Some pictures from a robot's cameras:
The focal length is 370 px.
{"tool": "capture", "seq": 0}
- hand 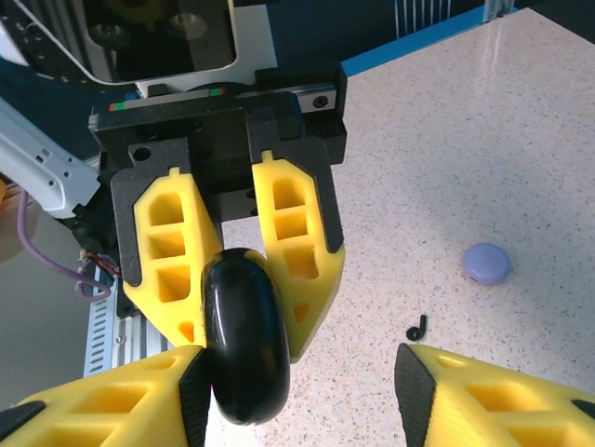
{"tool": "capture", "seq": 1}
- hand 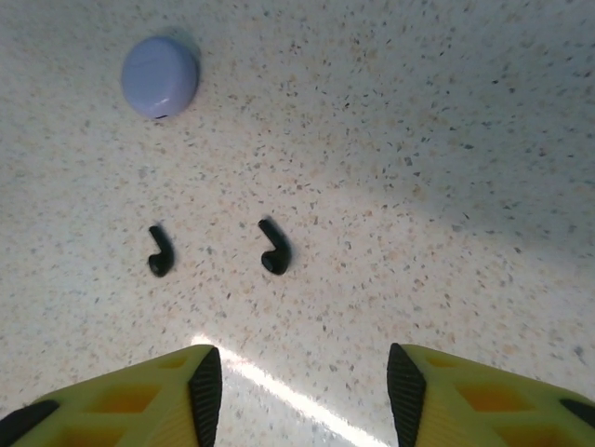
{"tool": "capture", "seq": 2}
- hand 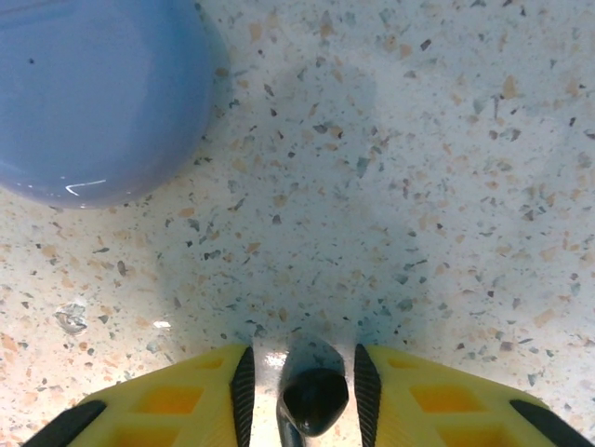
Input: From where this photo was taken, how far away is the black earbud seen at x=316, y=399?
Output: 8.6 centimetres
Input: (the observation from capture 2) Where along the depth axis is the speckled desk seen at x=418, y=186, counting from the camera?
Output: 8.1 centimetres
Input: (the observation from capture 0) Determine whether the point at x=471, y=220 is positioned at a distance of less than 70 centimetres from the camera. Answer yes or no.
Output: yes
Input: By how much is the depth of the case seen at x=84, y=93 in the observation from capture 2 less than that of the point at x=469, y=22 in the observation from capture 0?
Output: 66.6 centimetres
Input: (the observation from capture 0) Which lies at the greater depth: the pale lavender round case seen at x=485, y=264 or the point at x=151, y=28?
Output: the pale lavender round case seen at x=485, y=264
